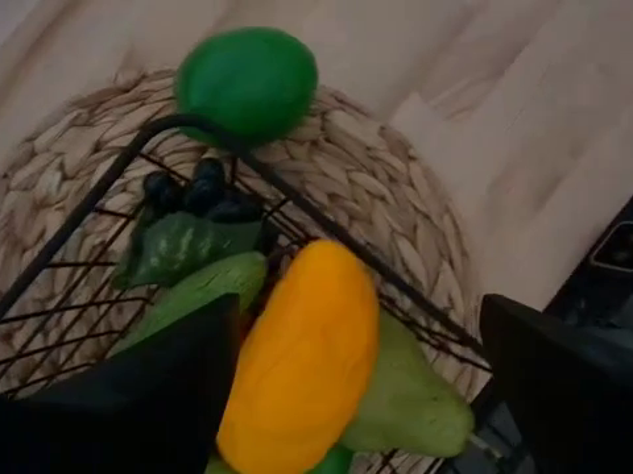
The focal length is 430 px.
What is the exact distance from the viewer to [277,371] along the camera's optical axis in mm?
169

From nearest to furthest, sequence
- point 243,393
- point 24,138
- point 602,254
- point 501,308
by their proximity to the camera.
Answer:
point 501,308 < point 243,393 < point 24,138 < point 602,254

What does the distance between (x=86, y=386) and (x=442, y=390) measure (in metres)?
0.182

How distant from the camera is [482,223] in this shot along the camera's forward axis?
332mm

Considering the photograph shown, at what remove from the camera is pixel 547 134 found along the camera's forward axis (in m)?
0.334

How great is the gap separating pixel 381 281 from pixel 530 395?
0.228m

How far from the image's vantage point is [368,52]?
0.315 meters

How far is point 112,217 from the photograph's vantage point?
29.0 cm

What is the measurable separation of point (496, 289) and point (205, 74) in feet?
0.864

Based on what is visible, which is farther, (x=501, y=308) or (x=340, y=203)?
(x=340, y=203)

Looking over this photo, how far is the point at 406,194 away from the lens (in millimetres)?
311

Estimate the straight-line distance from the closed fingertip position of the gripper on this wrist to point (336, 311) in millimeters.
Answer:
66

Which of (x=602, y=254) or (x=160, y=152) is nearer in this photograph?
(x=160, y=152)

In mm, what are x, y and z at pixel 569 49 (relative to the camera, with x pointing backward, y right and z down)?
(-332, 201, -149)

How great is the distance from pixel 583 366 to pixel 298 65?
0.220 m

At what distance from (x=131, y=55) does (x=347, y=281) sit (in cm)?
23.5

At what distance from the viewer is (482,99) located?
0.326m

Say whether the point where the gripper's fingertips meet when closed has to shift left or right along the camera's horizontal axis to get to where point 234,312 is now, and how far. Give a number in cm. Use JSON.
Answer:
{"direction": "left", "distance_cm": 3.2}

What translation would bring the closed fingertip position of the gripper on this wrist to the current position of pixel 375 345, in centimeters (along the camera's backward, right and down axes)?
(-7.4, 1.2, 2.7)

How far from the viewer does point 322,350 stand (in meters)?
0.171

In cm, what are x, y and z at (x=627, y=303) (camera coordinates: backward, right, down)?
(-30.5, 22.9, 4.9)

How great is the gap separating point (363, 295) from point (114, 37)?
0.254m

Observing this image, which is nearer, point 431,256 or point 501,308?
point 501,308

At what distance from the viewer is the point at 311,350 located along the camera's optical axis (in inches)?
6.68

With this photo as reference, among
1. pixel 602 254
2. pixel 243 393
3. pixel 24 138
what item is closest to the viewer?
pixel 243 393

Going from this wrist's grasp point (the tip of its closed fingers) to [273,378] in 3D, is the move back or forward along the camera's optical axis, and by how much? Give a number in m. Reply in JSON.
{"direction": "forward", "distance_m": 0.060}

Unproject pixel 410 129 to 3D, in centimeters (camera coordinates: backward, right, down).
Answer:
(-32.2, 7.1, -8.1)
